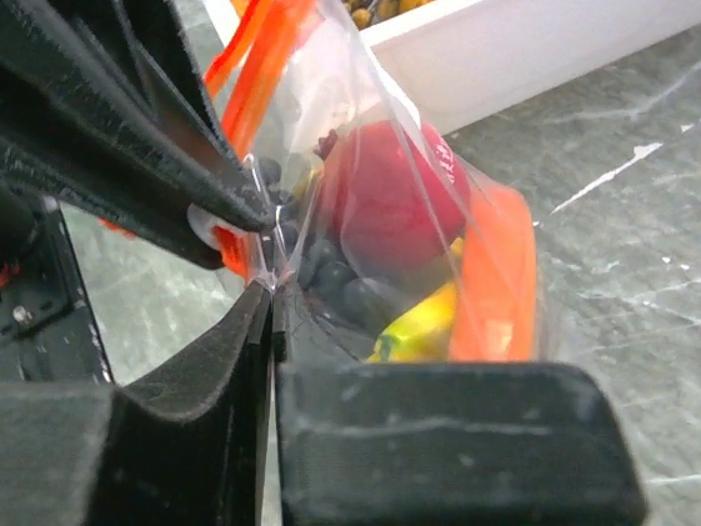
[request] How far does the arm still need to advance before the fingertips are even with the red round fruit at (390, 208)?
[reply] Estimated 4.1 cm.
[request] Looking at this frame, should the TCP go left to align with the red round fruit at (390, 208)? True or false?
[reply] false
